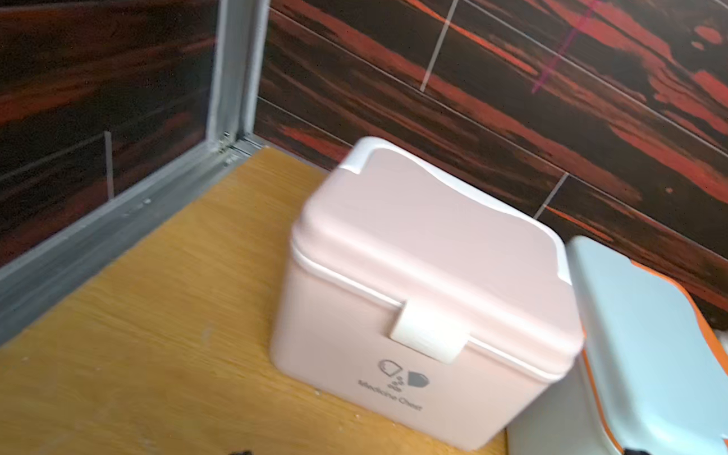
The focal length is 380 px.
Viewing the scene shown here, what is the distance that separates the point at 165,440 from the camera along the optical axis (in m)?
0.27

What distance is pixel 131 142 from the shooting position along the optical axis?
1.556 feet

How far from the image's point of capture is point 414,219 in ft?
0.89

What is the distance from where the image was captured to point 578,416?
24.1cm

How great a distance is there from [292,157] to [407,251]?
38.7cm

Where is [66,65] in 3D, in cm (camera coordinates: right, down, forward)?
(-24.4, -12.5, 37.9)

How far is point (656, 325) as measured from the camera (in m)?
0.27

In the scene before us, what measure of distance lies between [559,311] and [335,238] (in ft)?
0.54

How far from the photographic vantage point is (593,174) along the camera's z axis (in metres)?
0.47

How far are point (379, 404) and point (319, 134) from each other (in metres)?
0.37

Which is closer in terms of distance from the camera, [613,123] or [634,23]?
[634,23]

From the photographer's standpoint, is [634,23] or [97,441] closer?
[97,441]

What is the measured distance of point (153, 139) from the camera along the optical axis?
503 mm

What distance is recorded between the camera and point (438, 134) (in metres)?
0.51

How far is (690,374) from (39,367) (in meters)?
0.46

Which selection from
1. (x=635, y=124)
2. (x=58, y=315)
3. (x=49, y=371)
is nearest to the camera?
(x=49, y=371)

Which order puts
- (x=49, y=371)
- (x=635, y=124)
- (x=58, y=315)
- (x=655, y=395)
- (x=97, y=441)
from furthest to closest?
1. (x=635, y=124)
2. (x=58, y=315)
3. (x=49, y=371)
4. (x=97, y=441)
5. (x=655, y=395)

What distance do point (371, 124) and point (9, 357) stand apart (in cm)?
40.3

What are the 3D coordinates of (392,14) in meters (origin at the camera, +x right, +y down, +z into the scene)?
(0.037, -0.227, 0.453)

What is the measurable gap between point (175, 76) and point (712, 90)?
2.028ft

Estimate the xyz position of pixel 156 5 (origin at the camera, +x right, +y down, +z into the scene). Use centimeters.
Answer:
(-20.0, -20.4, 43.6)

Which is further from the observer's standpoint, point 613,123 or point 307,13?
point 307,13

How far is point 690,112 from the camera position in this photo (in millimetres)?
397
